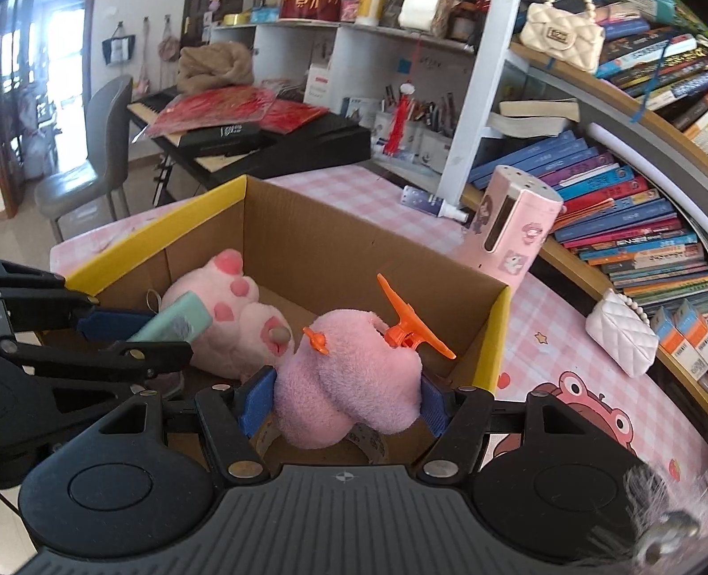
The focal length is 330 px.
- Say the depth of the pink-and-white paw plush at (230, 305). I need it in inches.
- That's 8.7 inches.
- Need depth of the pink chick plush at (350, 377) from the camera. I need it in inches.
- Depth: 4.7 inches.
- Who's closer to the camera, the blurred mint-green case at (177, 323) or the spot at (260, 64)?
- The blurred mint-green case at (177, 323), I think.
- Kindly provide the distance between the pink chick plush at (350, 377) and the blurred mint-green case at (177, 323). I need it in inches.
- Somewhere around 4.6 inches.
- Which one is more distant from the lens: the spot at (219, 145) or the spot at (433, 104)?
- I'd go with the spot at (433, 104).
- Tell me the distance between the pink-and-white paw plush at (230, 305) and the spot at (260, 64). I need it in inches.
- I get 41.1 inches.
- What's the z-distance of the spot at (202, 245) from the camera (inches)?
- That's 10.0 inches.
